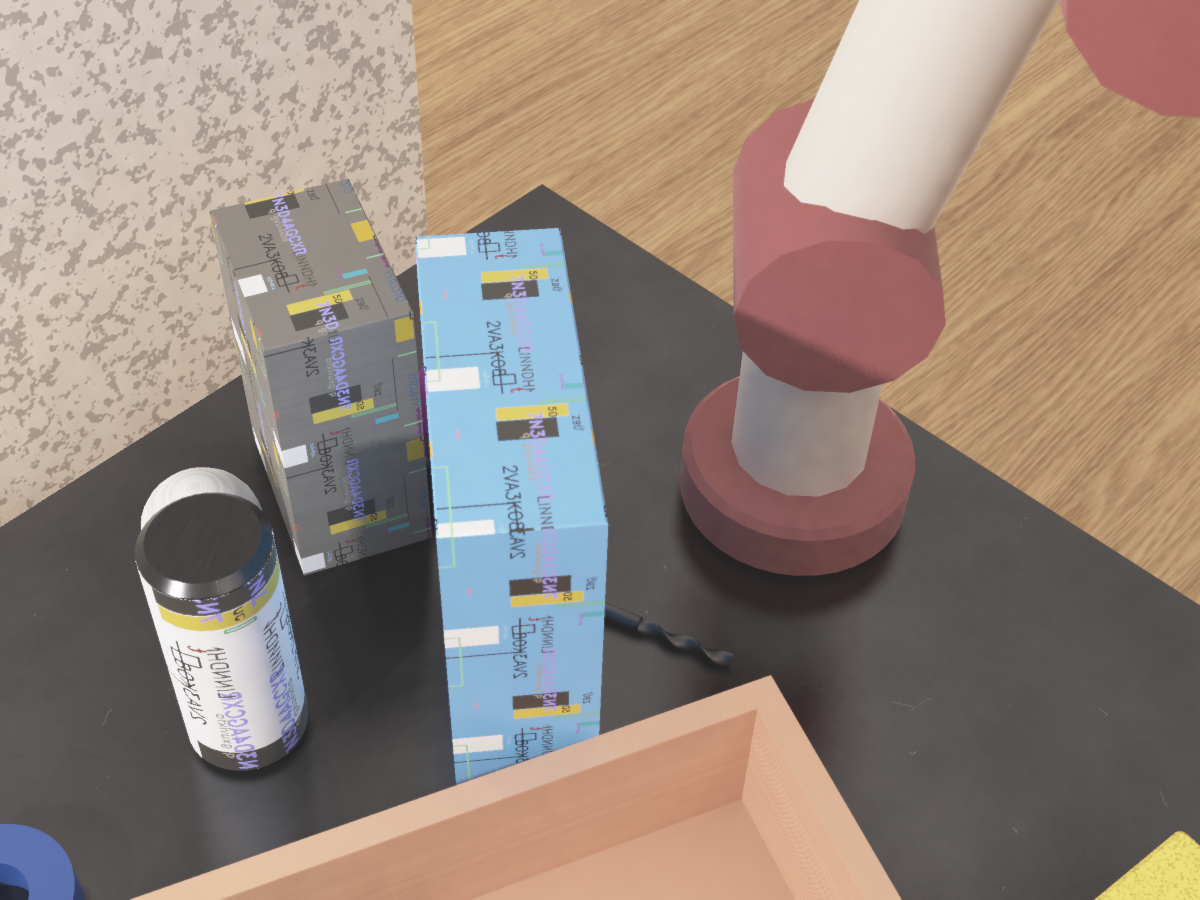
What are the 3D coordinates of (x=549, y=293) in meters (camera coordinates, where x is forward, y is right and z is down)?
(0.624, -0.019, -0.060)

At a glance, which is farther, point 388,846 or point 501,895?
point 501,895

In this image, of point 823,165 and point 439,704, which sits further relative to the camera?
point 439,704

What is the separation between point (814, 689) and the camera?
755 mm

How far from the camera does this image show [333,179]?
3.423 ft

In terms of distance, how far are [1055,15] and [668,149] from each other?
65.7 cm

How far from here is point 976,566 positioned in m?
0.805

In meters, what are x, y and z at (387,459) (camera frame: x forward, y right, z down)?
(0.754, -0.098, 0.004)

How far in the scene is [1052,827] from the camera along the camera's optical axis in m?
0.710

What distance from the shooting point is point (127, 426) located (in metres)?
1.025

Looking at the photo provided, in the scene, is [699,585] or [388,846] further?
[699,585]

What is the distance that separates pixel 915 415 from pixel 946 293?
0.211m

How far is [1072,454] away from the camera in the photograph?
179.6 cm

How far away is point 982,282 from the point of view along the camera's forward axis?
6.494 ft

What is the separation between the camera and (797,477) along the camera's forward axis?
0.777 meters

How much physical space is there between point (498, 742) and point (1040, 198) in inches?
63.98

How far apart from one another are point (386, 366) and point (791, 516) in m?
0.207
